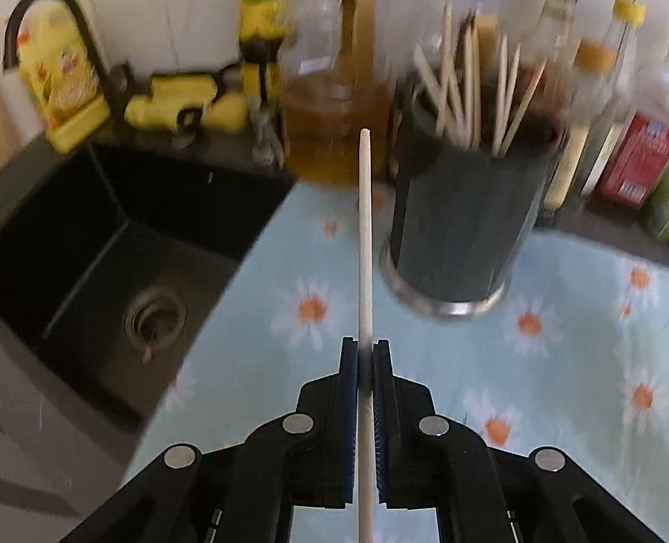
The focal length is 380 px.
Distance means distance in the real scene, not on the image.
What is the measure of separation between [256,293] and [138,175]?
0.347 metres

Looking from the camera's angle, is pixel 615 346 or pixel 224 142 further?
pixel 224 142

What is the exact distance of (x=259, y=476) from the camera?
2.52 inches

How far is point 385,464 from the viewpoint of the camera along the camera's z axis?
7.1cm

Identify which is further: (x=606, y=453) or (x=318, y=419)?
(x=606, y=453)

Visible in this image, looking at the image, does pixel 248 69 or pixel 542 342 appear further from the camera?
pixel 248 69

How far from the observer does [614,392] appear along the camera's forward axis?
9.53 inches

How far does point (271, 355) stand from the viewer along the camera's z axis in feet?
0.931

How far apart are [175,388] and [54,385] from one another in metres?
0.135

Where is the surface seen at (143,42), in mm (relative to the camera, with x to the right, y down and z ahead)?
(-323, -371, 484)

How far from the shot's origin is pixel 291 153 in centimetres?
38.5

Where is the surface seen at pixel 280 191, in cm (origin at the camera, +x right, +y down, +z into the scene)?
(-6.0, -8.8, 41.4)

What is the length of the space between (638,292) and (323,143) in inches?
14.15

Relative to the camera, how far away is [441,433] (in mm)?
74

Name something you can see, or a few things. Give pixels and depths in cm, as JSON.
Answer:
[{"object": "curved black tap", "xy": [92, 43], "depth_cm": 37.1}, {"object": "black sink", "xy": [118, 264], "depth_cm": 58.6}]

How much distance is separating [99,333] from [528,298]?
586 mm

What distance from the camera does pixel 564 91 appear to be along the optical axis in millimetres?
247

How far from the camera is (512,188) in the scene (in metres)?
0.188
